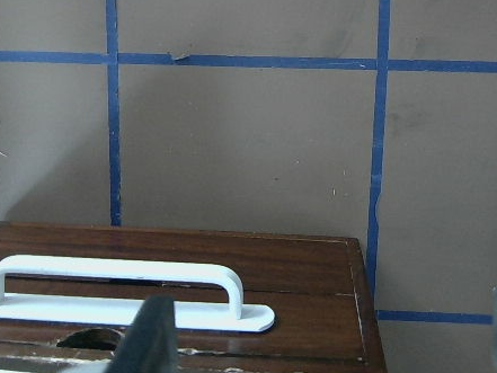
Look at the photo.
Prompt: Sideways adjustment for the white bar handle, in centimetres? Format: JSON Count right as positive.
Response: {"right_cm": -18.4}

